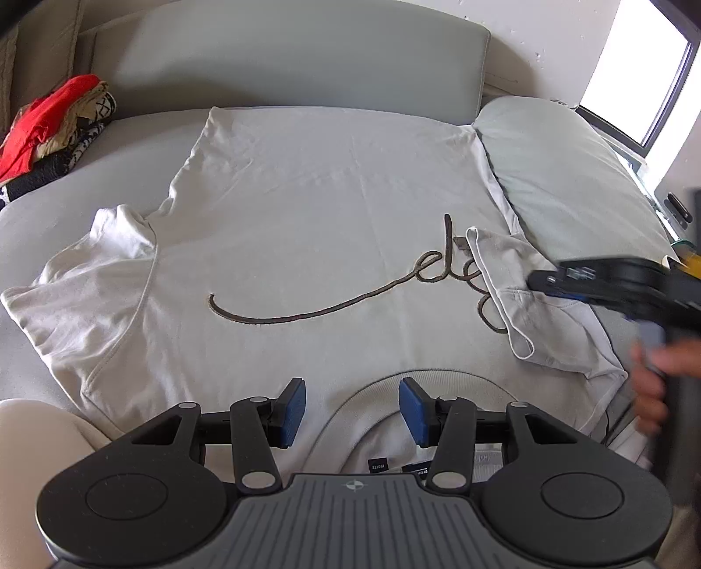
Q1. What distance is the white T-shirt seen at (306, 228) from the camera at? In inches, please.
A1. 10.6 inches

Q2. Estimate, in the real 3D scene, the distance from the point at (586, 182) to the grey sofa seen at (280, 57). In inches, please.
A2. 22.3 inches

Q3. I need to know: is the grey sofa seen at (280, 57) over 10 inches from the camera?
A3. yes

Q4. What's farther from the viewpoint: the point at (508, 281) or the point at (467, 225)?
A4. the point at (467, 225)

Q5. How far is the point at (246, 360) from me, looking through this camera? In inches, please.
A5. 7.1 inches

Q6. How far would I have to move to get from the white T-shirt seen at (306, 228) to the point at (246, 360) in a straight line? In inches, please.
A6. 5.3 inches

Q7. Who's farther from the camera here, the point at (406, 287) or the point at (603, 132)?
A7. the point at (603, 132)

